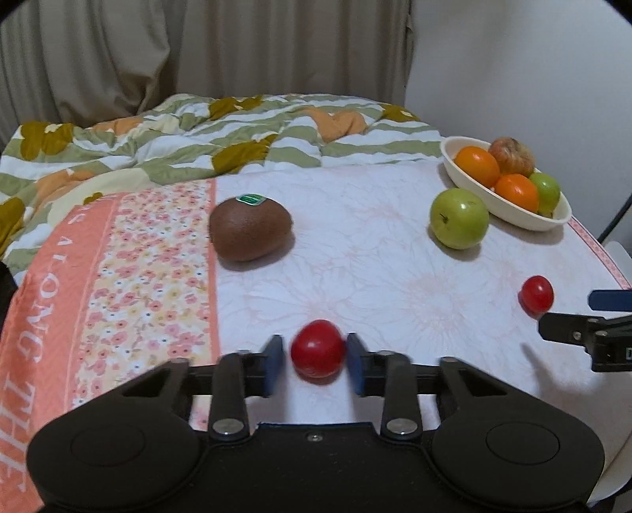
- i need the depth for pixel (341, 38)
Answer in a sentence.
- Pixel (341, 38) sits about 1051 millimetres away.
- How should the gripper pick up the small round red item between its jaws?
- Close gently to avoid crushing it.
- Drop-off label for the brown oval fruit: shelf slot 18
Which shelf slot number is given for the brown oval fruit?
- The brown oval fruit should go in shelf slot 18.
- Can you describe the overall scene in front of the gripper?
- A round table covered with a pale floral cloth holds several pieces of fruit, some loose and some in a white bowl. A black gripper reaches in from the bottom, with part of another black device at the right edge. Behind the table are a striped floral quilt and a grey-brown curtain.
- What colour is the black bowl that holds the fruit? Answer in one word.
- White
